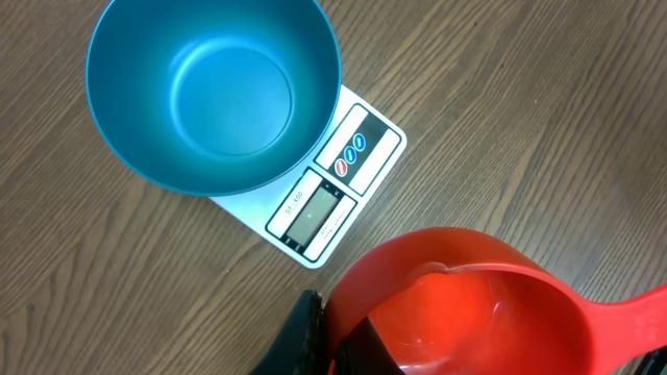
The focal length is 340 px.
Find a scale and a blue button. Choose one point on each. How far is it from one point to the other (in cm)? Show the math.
Scale: at (302, 209), depth ≈ 29.8 cm
Blue button: at (360, 141), depth ≈ 30.7 cm
Offset in the image plane ≈ 8.0 cm
Depth offset = 30.7 − 29.8 = 0.9 cm
Straight-line distance = √(offset in the image plane² + depth offset²) = √(8.0² + 0.9²) = 8.1 cm
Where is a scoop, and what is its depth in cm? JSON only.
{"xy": [473, 313], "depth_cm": 9.5}
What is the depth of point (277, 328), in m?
0.308
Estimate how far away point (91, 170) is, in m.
0.312
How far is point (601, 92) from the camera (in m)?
0.344
